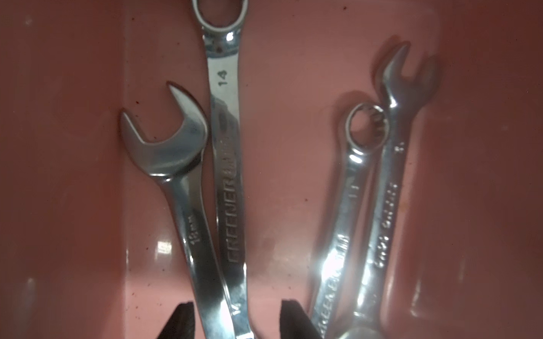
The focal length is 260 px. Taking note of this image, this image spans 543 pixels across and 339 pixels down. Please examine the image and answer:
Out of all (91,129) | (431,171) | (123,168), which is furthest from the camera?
(431,171)

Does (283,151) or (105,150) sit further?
(283,151)

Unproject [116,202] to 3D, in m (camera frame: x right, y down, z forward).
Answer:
(-0.065, 0.013, 0.100)

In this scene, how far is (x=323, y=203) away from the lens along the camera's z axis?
0.407ft

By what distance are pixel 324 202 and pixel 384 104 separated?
0.164 feet

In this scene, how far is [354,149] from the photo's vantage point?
0.122m

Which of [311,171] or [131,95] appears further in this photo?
[311,171]

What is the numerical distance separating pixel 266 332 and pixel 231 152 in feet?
0.282

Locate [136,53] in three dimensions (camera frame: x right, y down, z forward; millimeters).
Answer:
(-57, -45, 99)

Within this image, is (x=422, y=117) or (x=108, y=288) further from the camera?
(x=422, y=117)

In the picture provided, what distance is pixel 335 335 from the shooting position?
140mm

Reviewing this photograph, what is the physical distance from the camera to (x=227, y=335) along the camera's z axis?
12.1cm

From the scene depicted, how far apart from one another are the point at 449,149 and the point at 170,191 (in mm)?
119

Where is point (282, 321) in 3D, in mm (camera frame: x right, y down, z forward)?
(3, 51, 95)

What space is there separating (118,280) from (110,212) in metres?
0.031

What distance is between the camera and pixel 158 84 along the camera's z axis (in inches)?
4.07

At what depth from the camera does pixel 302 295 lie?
13.1 centimetres

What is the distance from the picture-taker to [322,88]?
0.385 ft

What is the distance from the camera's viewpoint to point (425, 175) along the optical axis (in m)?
0.128

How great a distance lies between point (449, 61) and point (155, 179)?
13.3cm

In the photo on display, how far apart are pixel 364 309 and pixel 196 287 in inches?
3.41

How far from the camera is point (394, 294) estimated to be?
140 millimetres

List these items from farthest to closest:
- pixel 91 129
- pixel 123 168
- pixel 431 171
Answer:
1. pixel 431 171
2. pixel 123 168
3. pixel 91 129
